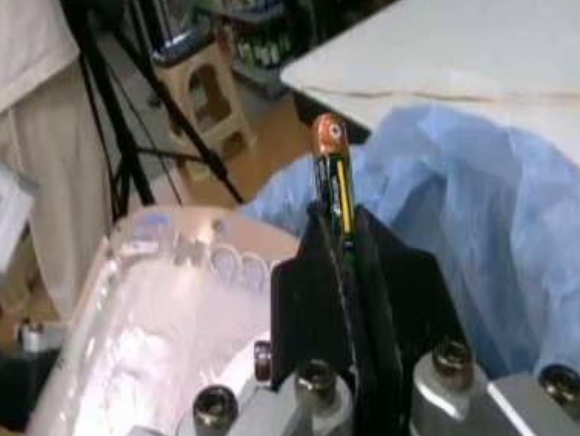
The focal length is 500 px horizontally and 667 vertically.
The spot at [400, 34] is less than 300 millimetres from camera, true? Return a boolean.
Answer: false
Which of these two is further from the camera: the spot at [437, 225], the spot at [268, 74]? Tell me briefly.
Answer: The spot at [268, 74] is further.
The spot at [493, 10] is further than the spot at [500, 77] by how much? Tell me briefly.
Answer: Around 118 millimetres, I think.
